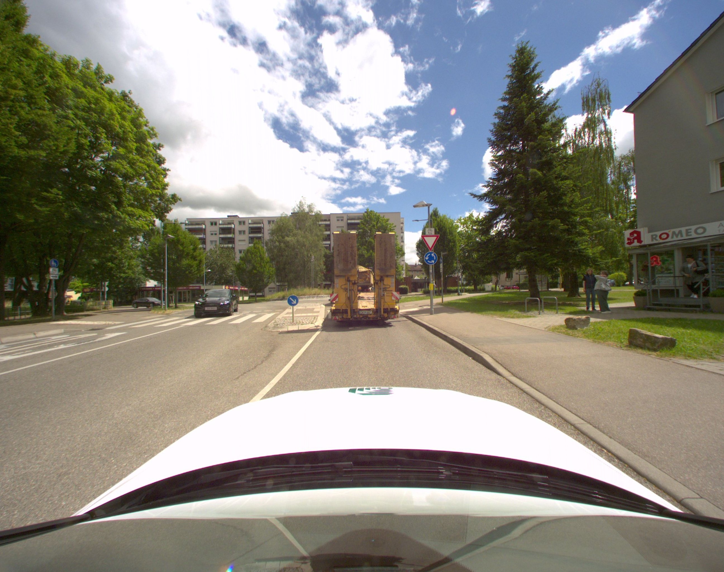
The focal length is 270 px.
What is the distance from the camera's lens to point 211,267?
67.8 meters

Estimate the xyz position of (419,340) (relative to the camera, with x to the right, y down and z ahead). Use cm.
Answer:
(144, 154, 751)

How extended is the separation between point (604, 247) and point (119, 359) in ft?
82.5

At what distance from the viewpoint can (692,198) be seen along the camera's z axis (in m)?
11.5

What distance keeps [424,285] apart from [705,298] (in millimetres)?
56831

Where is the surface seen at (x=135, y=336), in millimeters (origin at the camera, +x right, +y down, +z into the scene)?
(-7929, 1741, 9252)

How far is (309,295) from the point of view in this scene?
30.8 metres

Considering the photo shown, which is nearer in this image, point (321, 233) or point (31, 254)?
point (31, 254)

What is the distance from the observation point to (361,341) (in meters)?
7.65

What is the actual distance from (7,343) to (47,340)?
78 centimetres

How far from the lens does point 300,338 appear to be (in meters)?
8.00

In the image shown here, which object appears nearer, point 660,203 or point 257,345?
point 257,345

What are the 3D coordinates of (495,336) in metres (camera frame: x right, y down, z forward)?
(3.32, 1.33, 7.01)

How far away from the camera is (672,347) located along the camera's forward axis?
16.9ft

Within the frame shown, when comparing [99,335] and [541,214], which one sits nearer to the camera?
[99,335]

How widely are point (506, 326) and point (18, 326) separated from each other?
1890 cm

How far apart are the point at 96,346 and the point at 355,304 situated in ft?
24.8

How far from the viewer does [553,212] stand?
50.3ft

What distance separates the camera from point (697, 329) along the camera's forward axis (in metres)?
6.39

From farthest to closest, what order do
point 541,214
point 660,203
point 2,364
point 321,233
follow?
point 321,233, point 541,214, point 660,203, point 2,364

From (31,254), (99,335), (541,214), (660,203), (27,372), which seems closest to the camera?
(27,372)

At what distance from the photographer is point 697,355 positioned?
15.5 feet

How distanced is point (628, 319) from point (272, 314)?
604 inches
